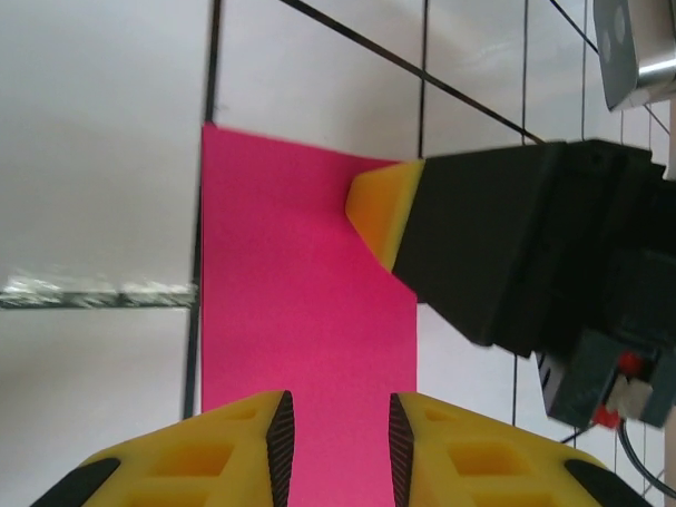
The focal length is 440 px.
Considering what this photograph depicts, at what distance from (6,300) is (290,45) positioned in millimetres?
111

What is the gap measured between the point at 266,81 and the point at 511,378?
0.21 meters

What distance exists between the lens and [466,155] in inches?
4.82

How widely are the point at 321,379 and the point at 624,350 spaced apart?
0.10 metres

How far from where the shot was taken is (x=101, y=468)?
0.06 metres

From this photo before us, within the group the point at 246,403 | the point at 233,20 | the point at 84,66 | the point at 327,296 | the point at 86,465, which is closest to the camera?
the point at 86,465

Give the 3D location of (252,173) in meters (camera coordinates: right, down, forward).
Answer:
(-0.027, -0.025, 0.136)

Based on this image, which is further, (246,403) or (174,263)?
(174,263)

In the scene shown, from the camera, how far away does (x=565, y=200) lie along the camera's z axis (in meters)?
0.12

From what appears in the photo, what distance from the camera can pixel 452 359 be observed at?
21.2 centimetres

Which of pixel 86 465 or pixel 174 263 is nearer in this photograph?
pixel 86 465

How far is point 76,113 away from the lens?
0.340 ft

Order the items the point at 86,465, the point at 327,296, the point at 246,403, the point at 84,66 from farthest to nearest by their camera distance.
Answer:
the point at 327,296 → the point at 84,66 → the point at 246,403 → the point at 86,465

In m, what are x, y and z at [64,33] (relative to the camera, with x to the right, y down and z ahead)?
(-0.064, -0.052, 0.102)

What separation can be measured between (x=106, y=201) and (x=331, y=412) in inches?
4.06

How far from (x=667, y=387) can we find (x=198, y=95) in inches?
5.36

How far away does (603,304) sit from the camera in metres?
0.10

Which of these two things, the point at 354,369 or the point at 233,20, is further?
the point at 354,369

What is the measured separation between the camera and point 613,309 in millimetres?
96

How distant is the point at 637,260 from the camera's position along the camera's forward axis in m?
0.09

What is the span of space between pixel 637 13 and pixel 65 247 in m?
0.16

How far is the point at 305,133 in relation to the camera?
0.15 metres

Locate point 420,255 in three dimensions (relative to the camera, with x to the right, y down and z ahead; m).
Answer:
(0.024, 0.001, 0.130)
